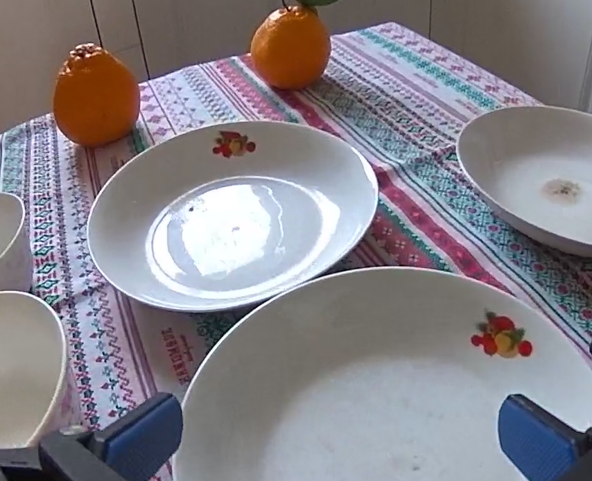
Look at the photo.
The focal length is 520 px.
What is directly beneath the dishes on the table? A patterned tablecloth
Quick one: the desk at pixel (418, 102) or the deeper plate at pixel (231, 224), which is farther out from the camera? The desk is further.
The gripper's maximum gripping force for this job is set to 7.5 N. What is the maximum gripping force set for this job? 7.5 N
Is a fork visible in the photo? No, no fork is visible.
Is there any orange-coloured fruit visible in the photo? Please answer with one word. Yes
